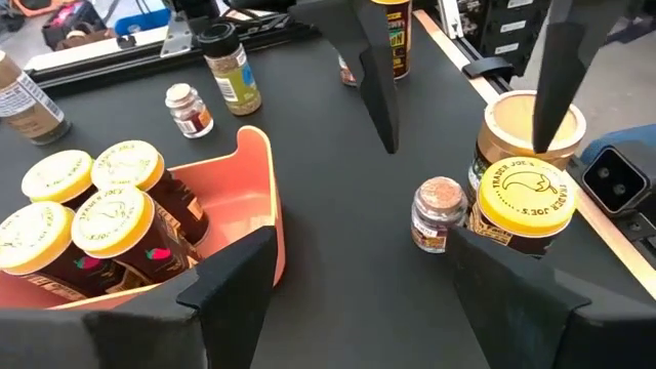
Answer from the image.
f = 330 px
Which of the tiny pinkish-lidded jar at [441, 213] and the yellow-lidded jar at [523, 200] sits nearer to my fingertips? The yellow-lidded jar
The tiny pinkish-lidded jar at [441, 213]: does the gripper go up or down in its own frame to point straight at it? Down
